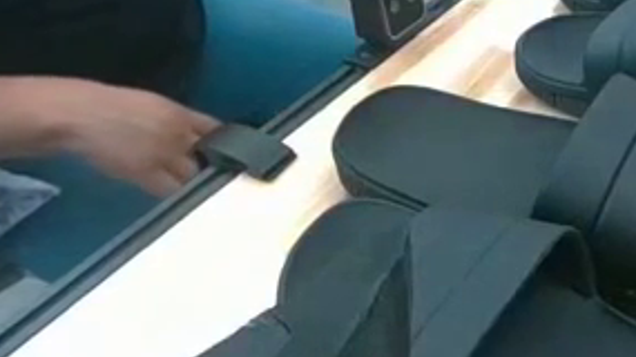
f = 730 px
> the surface at (x=168, y=68) vs the surface at (x=474, y=179), which is further away
The surface at (x=168, y=68).
> I want to know how far the surface at (x=565, y=344) is from the surface at (x=427, y=266). (Unit: cm)
5.8 centimeters.
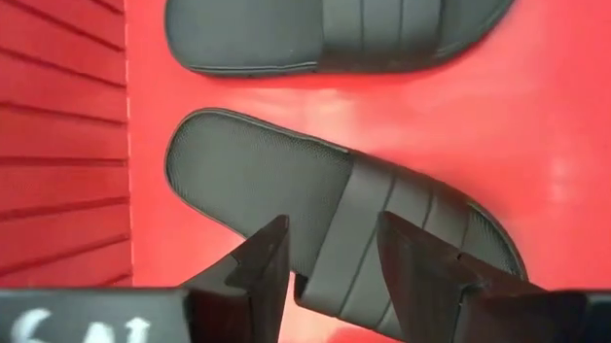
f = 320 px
> the surface at (x=443, y=271) vs the surface at (x=20, y=252), which is further away
The surface at (x=20, y=252).
> I want to know how far the surface at (x=32, y=113) is from the surface at (x=64, y=16). (Unit: cm)
7.6 centimeters.
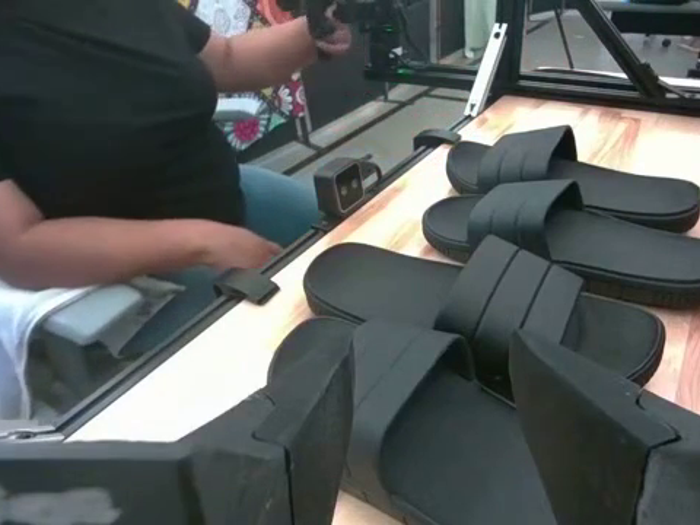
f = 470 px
> the surface at (x=358, y=235) vs the surface at (x=426, y=107), which is further away
The surface at (x=426, y=107).
> I want to know how far the surface at (x=426, y=107) is from the surface at (x=619, y=76). (Unit: cm)
275.3 centimeters.
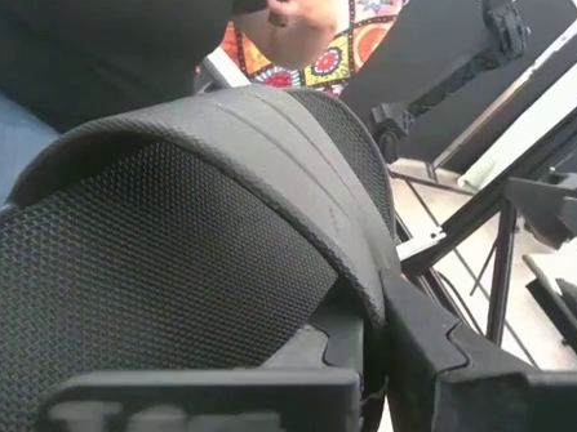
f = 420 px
> the surface at (x=507, y=80) vs the surface at (x=169, y=312), which is further away
The surface at (x=507, y=80).
> I want to know how far the surface at (x=507, y=80) is from the surface at (x=169, y=312). (Unit: cm)
418.1 centimeters.
